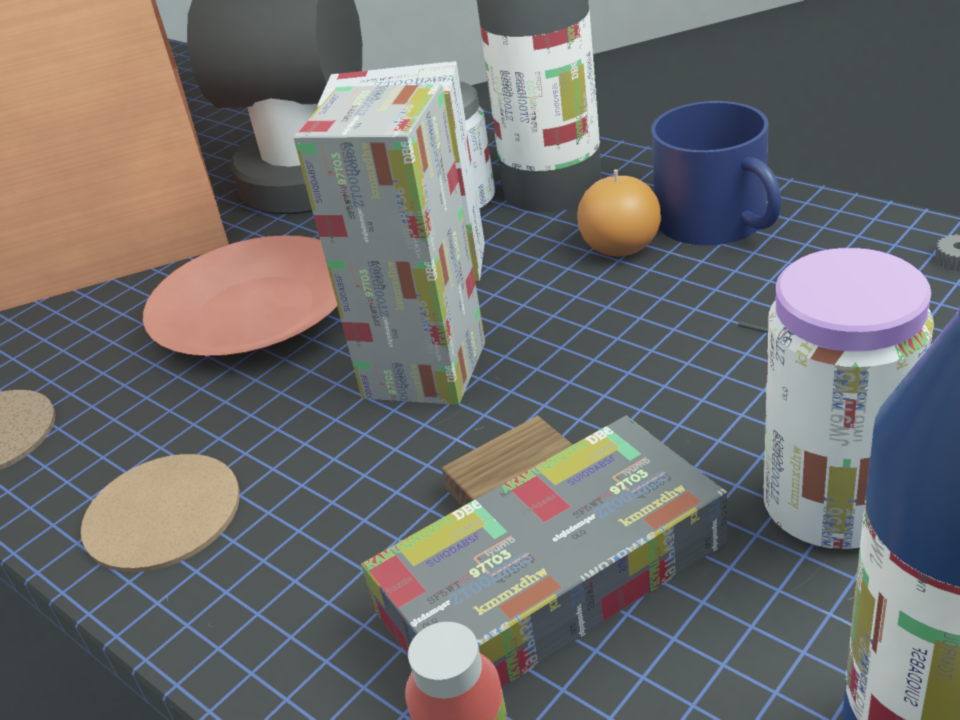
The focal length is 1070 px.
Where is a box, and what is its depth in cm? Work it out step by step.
Location: (394, 239)
Opposite edges: (363, 86), (416, 401)
Span in pixels = √((416 − 363)² + (401 − 86)²) = 319 px
Actual span ≈ 21.1 cm
Distance = focal length × actual span ÷ span in pixels = 1070 × 21.1 ÷ 319 = 70.8 cm
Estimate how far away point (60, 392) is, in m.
0.804
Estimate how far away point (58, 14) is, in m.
0.802
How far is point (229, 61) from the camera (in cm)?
91.4
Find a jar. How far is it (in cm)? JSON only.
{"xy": [835, 383], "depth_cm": 51.1}
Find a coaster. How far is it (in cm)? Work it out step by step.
Location: (160, 513)
Opposite edges: (86, 550), (234, 476)
Span in pixels = √((234 − 86)² + (550 − 476)²) = 165 px
Actual span ≈ 9.9 cm
Distance = focal length × actual span ÷ span in pixels = 1070 × 9.9 ÷ 165 = 64.2 cm
